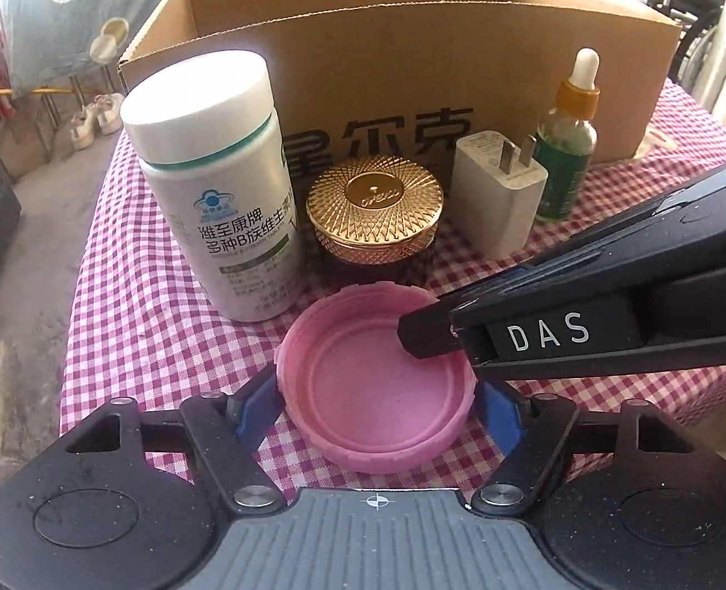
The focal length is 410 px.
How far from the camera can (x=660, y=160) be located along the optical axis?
0.788ft

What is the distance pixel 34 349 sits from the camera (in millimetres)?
730

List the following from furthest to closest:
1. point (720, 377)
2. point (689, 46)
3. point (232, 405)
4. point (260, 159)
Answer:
point (689, 46), point (720, 377), point (260, 159), point (232, 405)

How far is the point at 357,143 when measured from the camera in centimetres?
18.3

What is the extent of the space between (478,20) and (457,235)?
10.6 centimetres

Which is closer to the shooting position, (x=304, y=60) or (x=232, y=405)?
(x=232, y=405)

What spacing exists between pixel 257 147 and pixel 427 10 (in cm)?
8.9

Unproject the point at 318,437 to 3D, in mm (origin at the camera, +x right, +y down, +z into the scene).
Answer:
(-14, 43, 121)

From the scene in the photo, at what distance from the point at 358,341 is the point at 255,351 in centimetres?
4.9

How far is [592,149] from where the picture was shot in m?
0.171

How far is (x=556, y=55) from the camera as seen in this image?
0.532 feet

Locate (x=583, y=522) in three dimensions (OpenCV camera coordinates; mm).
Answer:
(34, 36, 51)

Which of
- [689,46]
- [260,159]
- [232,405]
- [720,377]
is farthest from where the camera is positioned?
[689,46]

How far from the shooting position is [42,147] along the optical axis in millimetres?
1170

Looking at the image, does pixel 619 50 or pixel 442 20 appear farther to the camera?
pixel 619 50

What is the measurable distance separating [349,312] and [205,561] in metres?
0.108

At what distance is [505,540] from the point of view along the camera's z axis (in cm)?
5.2

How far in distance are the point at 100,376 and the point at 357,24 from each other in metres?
0.189

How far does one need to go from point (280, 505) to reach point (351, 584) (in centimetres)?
2.0

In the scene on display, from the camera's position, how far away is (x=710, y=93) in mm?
744

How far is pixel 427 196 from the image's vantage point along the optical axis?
0.533ft

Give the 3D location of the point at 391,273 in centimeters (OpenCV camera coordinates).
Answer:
(1.1, -0.9, 16.6)

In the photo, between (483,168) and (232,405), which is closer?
(232,405)
